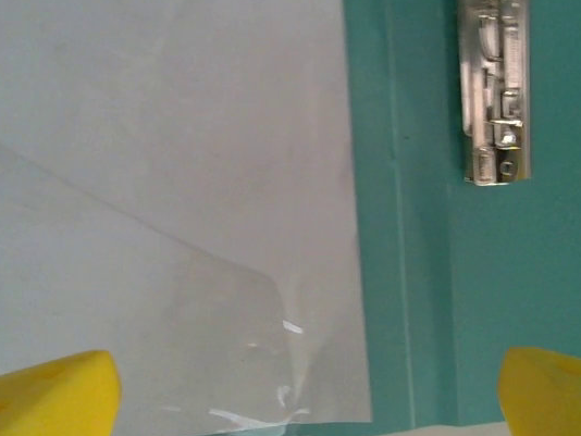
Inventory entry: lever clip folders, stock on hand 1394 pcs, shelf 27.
Question: The spot @ (561, 278) is how far from the camera? Measure in centimetres. Tell me briefly.
Answer: About 18.3 cm from the camera.

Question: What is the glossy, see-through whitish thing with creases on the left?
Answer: It looks like a clear plastic sheet or pocket.

Question: What's the z-distance of the point at (294, 326) from the camera? Measure in centimetres. Tell me briefly.
Answer: Looks like 17.6 cm.

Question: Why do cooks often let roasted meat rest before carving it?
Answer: Resting helps the meat keep more of its juices when it is cut.

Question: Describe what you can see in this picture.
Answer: A green folder or binder lies open, with a silvery metal clip mechanism on its right side. A clear plastic cover with a whitish sheen lies over the left part. Two yellow gripper fingertips show at the lower corners.

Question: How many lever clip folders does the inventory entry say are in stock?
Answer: 1394 pcs

Question: Where along the depth axis is the point at (260, 241), counting from the camera? Measure in centimetres. Answer in a sentence.
Answer: Its depth is about 17.1 cm.

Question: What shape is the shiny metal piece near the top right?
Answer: A long, narrow rectangle.

Question: Looking at this photo, what's the depth of the sheet @ (149, 169)? Measure in centimetres. Tell me briefly.
Answer: 16.5 cm.

